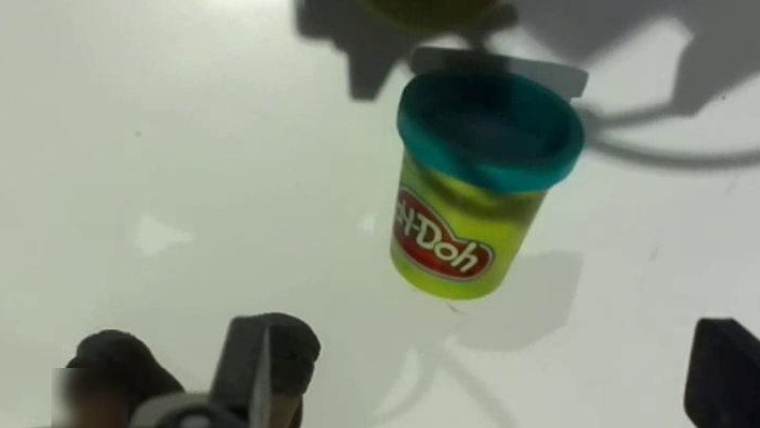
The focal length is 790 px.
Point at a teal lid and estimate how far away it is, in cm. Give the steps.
Pixel: (489, 128)
Edges: (401, 99), (576, 157)
Span in pixels = √((576 − 401)² + (157 − 99)²) = 184 px
Physical span ≈ 5.1 cm
Depth = focal length × physical span / span in pixels = 790 × 5.1 / 184 = 21.9 cm
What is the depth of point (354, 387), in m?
0.318
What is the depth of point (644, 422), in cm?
31.7
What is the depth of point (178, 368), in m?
0.318
